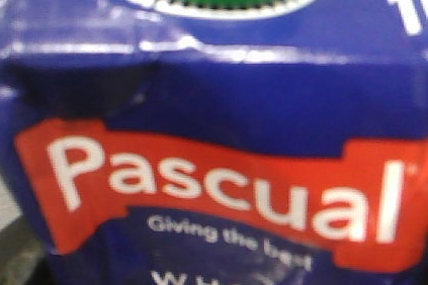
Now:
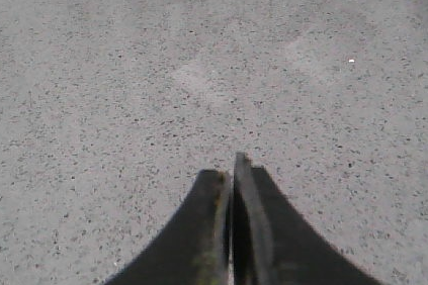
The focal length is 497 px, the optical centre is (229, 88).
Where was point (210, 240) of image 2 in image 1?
on the gripper
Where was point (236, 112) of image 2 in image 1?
out of view
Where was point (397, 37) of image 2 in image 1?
out of view
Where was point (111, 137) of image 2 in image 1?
out of view
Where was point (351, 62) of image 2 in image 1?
out of view
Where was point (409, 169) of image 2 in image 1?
out of view
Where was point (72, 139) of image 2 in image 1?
out of view
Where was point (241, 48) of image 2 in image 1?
out of view
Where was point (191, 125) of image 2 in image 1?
out of view
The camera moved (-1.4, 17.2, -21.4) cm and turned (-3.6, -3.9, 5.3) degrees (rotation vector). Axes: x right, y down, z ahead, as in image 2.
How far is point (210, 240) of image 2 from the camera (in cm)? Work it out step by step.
Match in image 1: it moves with the camera, so can't triangulate
Depth: about 8.0 cm
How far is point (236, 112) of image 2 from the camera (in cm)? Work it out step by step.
Match in image 1: out of view, so can't triangulate
Depth: about 37.2 cm
